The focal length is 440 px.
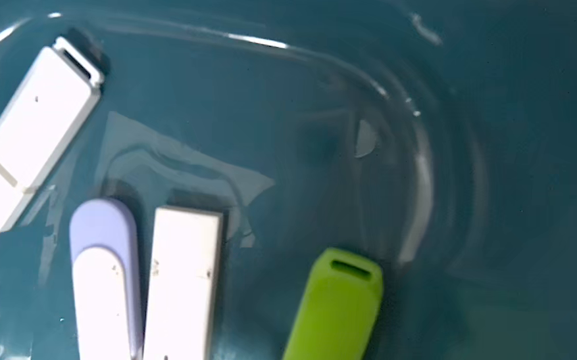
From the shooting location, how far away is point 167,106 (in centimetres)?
11.7

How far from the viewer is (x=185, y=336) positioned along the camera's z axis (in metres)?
0.12

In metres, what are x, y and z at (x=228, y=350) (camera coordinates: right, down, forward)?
(-0.017, 0.046, 0.123)

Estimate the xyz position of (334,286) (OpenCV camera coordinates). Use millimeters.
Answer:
(11, 25, 111)

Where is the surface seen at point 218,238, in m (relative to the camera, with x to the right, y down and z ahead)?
(-0.019, 0.015, 0.115)

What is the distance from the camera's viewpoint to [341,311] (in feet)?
0.36

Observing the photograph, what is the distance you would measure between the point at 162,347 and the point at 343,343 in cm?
4.9

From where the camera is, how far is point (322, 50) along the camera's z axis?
11.4 cm

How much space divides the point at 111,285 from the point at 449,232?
90 millimetres

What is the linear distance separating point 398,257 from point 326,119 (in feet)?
0.12

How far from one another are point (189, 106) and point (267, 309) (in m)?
0.06

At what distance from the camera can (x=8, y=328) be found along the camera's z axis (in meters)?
0.13

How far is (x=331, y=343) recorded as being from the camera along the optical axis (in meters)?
0.11

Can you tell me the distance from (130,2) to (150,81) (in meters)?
0.02

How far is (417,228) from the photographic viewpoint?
0.387ft

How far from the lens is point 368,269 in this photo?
0.11m

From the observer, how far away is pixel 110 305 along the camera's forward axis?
0.12 metres

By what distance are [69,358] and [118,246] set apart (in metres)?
0.04
